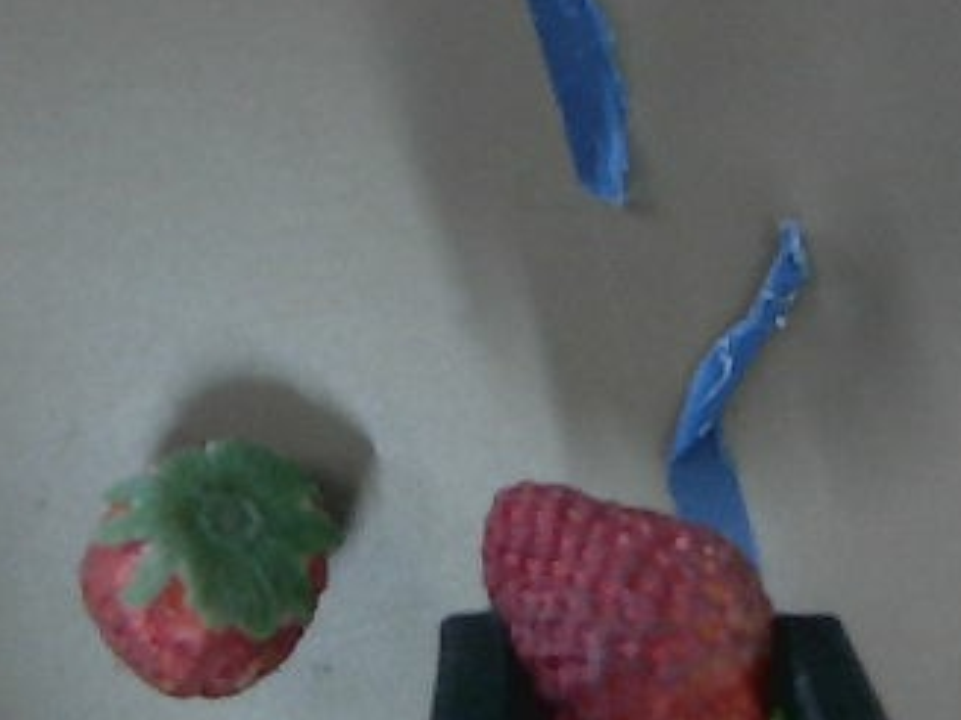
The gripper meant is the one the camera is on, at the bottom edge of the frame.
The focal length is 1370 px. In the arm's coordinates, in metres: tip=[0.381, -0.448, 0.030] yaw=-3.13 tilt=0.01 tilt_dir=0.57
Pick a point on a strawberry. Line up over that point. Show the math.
Strawberry: at (204, 559)
Going straight down, the gripper lands at: (642, 701)
Error right in the picture ≈ -0.053 m
Error up in the picture ≈ 0.016 m
Picture right, in the arm's axes = (cos(yaw), sin(yaw)) = (cos(-3.13), sin(-3.13)) = (-1.000, -0.012)
Picture up, in the arm's axes = (-sin(yaw), cos(yaw)) = (0.012, -1.000)
Move = error right × picture right + error up × picture up = -0.053 × (-1.000, -0.012) + 0.016 × (0.012, -1.000) = (0.053, -0.015) m
Goal = tip + move = (0.381, -0.448) + (0.053, -0.015) = (0.434, -0.463) m
Length of the move = √(0.053² + (-0.015)²) = 0.055 m
Lined up before the move (within 0.02 m)? 0.055 ≥ 0.02, so no
